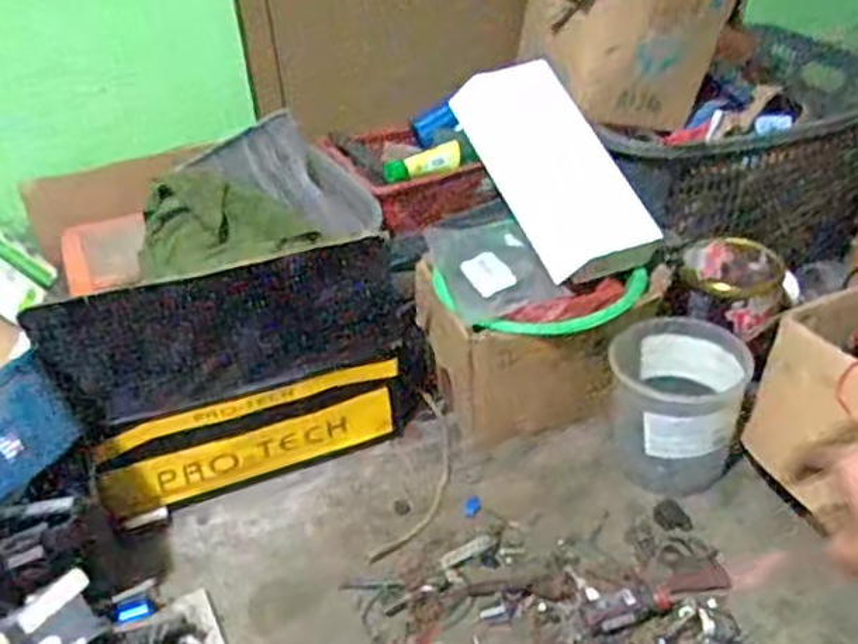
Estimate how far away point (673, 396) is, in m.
1.010
